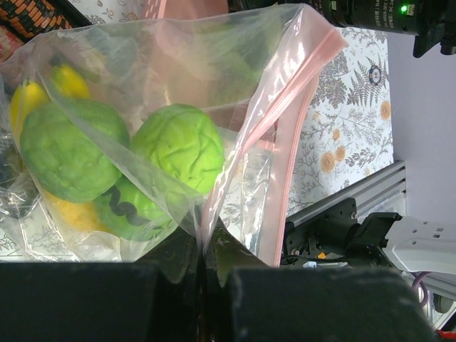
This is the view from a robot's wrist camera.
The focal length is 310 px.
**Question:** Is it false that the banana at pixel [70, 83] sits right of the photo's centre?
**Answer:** yes

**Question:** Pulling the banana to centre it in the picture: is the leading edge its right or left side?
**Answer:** right

